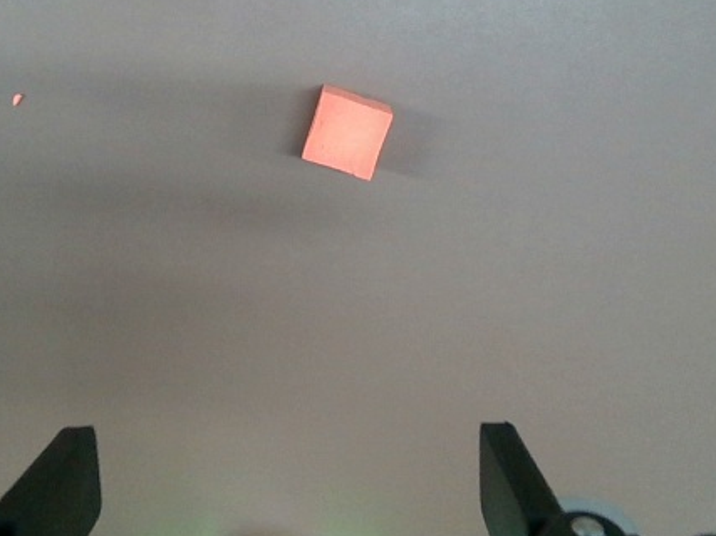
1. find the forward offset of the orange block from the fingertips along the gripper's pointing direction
roughly 391 millimetres
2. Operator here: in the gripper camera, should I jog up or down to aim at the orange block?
up
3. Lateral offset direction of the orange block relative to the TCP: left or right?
right
